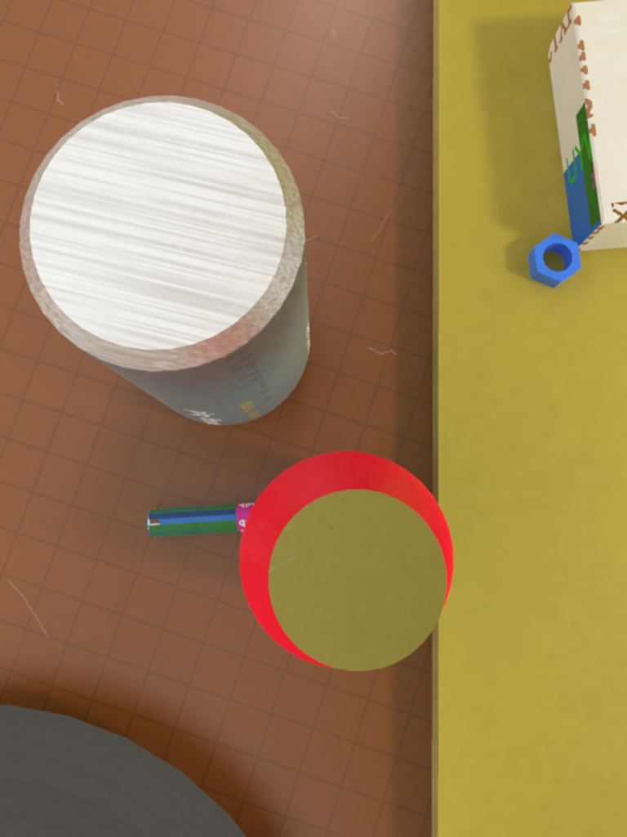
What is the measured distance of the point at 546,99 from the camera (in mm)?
282

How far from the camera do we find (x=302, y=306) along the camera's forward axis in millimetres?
201

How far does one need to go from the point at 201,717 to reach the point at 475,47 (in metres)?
0.28

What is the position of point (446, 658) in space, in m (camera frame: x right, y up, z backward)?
(0.047, -0.085, -0.258)

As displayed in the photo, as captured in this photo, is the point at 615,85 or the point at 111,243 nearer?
the point at 111,243

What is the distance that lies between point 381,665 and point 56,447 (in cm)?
19.7

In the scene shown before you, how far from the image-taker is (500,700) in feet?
0.84

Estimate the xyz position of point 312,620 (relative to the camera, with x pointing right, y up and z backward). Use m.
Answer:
(0.000, -0.034, -0.122)

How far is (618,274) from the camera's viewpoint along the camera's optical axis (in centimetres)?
27.4

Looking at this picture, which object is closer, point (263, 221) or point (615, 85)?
point (263, 221)

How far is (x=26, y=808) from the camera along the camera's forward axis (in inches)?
10.13

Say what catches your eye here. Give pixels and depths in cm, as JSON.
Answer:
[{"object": "battery", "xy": [197, 520], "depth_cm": 26.7}, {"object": "can", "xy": [174, 255], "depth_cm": 16.3}]

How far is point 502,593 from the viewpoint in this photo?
10.24 inches

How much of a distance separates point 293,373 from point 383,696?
124mm

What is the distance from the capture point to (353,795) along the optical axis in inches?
10.45

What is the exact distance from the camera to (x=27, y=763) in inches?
9.95

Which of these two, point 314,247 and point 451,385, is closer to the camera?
point 451,385

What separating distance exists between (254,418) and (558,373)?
114 mm
